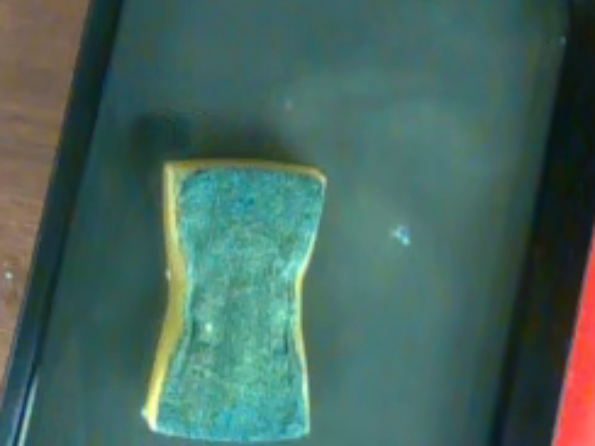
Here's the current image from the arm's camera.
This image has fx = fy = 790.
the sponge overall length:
9.5cm
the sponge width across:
4.5cm
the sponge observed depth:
27.1cm
